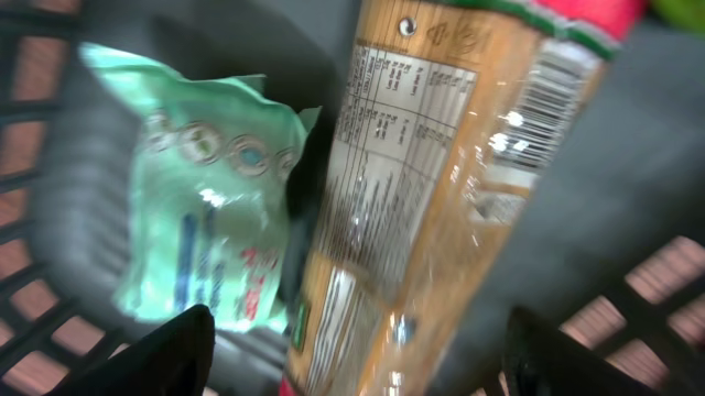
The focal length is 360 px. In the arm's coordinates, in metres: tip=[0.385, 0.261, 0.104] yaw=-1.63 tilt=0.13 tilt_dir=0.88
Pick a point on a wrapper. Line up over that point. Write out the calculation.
Wrapper: at (476, 72)
Where the gripper would land: (362, 249)
Gap right in the image ~ 0.031 m
Gap up in the image ~ 0.063 m
Image right, in the arm's axes = (cos(yaw), sin(yaw)) = (cos(-1.63), sin(-1.63)) = (-0.059, -0.998)
Image up, in the arm's axes = (-sin(yaw), cos(yaw)) = (0.998, -0.059)
Move = gap right * image right + gap up * image up = 0.031 * (-0.059, -0.998) + 0.063 * (0.998, -0.059) = (0.061, -0.035) m
New position = tip + move = (0.385, 0.261) + (0.061, -0.035) = (0.446, 0.226) m
Distance to move = sqrt(0.061**2 + (-0.035)**2) = 0.070 m
Lined up already (within 0.02 m)? 0.070 >= 0.02, so no
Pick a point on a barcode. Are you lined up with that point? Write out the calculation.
Barcode: at (540, 120)
Where the gripper would land: (362, 249)
Gap right in the image ~ 0.053 m
Gap up in the image ~ 0.049 m
Image right, in the arm's axes = (cos(yaw), sin(yaw)) = (cos(-1.63), sin(-1.63)) = (-0.059, -0.998)
Image up, in the arm's axes = (-sin(yaw), cos(yaw)) = (0.998, -0.059)
Move = gap right * image right + gap up * image up = 0.053 * (-0.059, -0.998) + 0.049 * (0.998, -0.059) = (0.046, -0.056) m
New position = tip + move = (0.385, 0.261) + (0.046, -0.056) = (0.431, 0.205) m
Distance to move = sqrt(0.046**2 + (-0.056)**2) = 0.072 m
Lined up (within 0.02 m)? 0.072 >= 0.02, so no
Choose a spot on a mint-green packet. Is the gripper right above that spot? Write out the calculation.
Mint-green packet: at (218, 149)
Where the gripper would land: (362, 249)
Gap right in the image ~ -0.047 m
Gap up in the image ~ 0.038 m
Image right, in the arm's axes = (cos(yaw), sin(yaw)) = (cos(-1.63), sin(-1.63)) = (-0.059, -0.998)
Image up, in the arm's axes = (-sin(yaw), cos(yaw)) = (0.998, -0.059)
Move = gap right * image right + gap up * image up = -0.047 * (-0.059, -0.998) + 0.038 * (0.998, -0.059) = (0.041, 0.045) m
New position = tip + move = (0.385, 0.261) + (0.041, 0.045) = (0.426, 0.306) m
Distance to move = sqrt(0.041**2 + 0.045**2) = 0.061 m
Lined up (within 0.02 m)? 0.061 >= 0.02, so no
